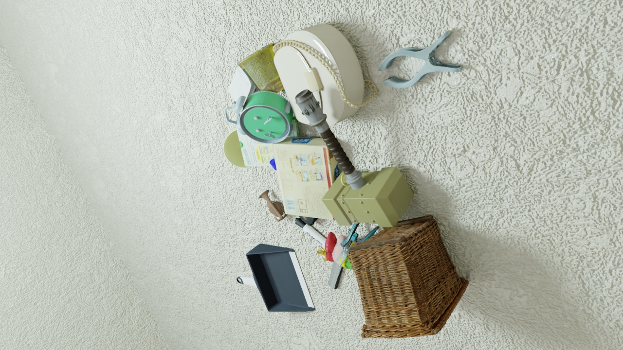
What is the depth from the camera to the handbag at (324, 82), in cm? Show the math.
Edges: (300, 29), (337, 122)
Physical span parallel to the image plane: about 21.8 cm
Span in pixels = sqrt((337 - 300)^2 + (122 - 29)^2) = 100 px
Focal length: about 450 px
Distance = focal length * physical span / span in pixels = 450 * 21.8 / 100 = 98.1 cm
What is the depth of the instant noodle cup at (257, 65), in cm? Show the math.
Edges: (254, 52), (278, 92)
Physical span parallel to the image plane: about 11.3 cm
Span in pixels = sqrt((278 - 254)^2 + (92 - 52)^2) = 47 px
Distance = focal length * physical span / span in pixels = 450 * 11.3 / 47 = 108.2 cm
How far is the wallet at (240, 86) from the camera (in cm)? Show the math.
Edges: (236, 70), (254, 91)
Physical span parallel to the image plane: about 7.6 cm
Span in pixels = sqrt((254 - 236)^2 + (91 - 70)^2) = 28 px
Distance = focal length * physical span / span in pixels = 450 * 7.6 / 28 = 122.1 cm
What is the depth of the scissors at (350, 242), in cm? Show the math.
Edges: (377, 225), (348, 268)
Physical span parallel to the image plane: about 13.0 cm
Span in pixels = sqrt((377 - 348)^2 + (268 - 225)^2) = 52 px
Distance = focal length * physical span / span in pixels = 450 * 13.0 / 52 = 112.5 cm
